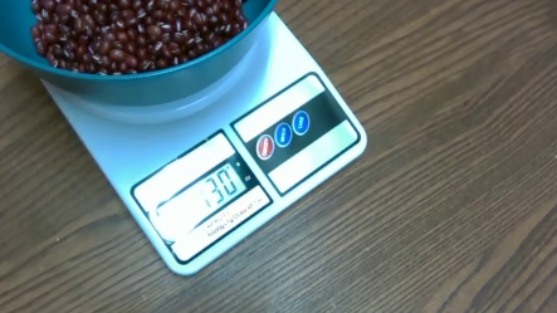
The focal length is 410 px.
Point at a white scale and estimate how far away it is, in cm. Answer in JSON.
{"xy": [211, 159], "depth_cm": 25.0}
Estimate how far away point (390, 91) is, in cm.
29.2
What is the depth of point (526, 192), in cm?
28.3
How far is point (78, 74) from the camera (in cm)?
16.6
